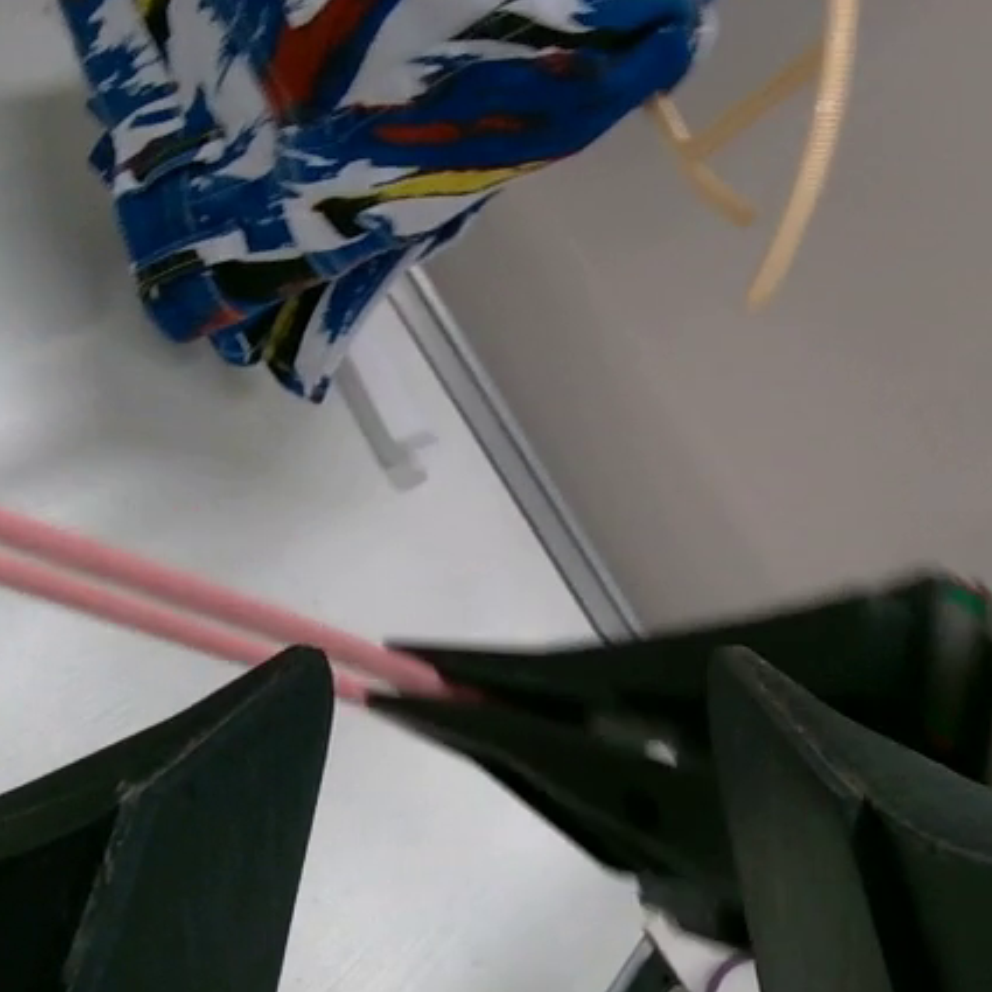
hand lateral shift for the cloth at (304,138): 0.09 m left
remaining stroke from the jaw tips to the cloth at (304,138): 0.26 m
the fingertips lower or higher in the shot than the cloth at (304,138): lower
